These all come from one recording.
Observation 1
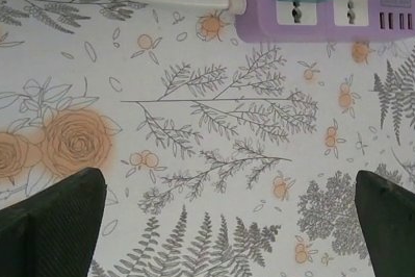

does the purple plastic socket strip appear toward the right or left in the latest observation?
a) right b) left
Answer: a)
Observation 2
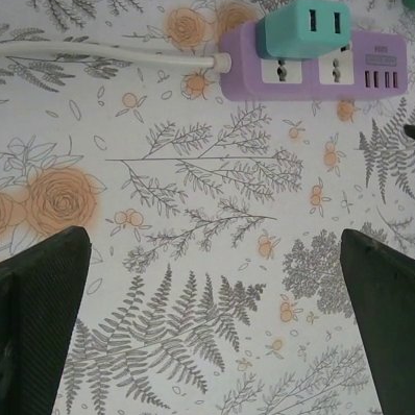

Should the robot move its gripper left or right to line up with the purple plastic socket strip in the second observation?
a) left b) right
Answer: b)
